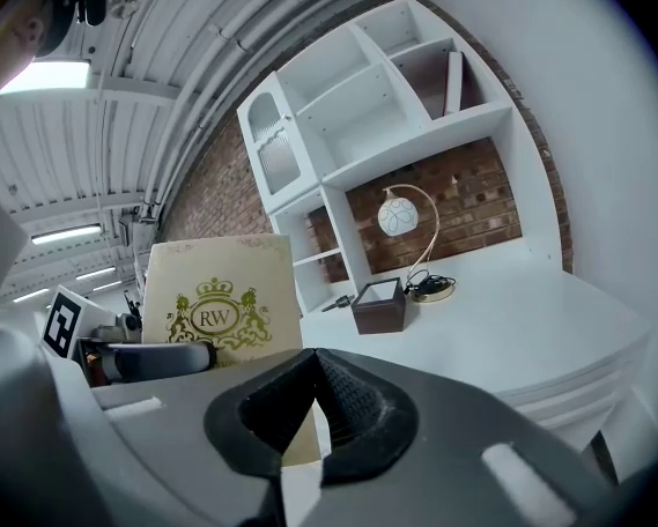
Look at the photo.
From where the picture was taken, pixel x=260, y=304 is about 143 mm away.
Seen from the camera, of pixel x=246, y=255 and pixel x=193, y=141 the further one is pixel x=193, y=141.
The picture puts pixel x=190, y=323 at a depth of 119 mm.
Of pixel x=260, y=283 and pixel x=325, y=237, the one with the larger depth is pixel x=325, y=237.
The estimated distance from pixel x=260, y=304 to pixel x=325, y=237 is 859 mm.
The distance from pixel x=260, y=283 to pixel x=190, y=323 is 72 mm.
